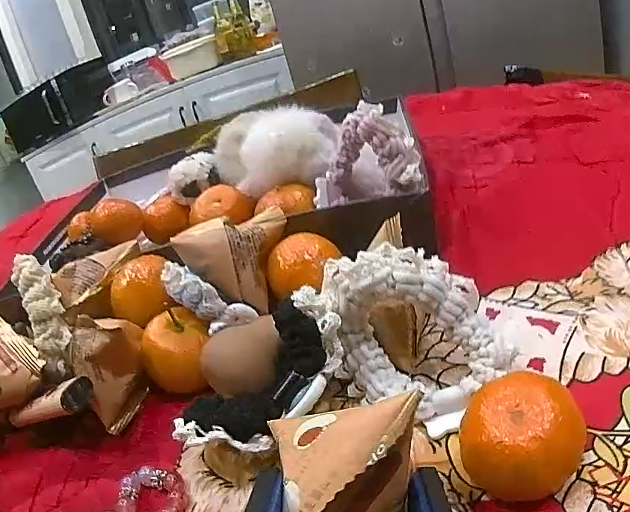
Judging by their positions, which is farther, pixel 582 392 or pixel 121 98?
pixel 121 98

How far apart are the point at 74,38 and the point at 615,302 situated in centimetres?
243.8

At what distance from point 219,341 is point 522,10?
4.142ft

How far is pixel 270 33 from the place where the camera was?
5.442ft

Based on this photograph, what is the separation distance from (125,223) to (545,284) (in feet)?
0.845

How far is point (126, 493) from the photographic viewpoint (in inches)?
5.74

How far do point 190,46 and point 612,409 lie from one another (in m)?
1.854

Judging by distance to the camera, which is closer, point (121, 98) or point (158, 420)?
point (158, 420)

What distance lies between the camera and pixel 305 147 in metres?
0.261

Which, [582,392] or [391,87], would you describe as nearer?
[582,392]

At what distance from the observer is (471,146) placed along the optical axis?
0.346 meters

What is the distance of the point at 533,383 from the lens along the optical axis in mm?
118

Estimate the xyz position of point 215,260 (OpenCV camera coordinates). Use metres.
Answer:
(-0.043, 0.001, 0.200)

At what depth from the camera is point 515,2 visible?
1.028 m

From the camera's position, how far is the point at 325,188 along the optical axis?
0.843 ft

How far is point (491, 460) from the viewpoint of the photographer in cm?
11.0

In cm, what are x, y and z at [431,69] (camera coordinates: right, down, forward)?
(30.4, -53.0, 117.6)

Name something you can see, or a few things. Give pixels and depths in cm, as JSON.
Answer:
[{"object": "orange mandarin", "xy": [522, 436], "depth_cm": 10.8}, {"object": "brown triangular packet", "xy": [348, 483], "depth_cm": 9.3}]
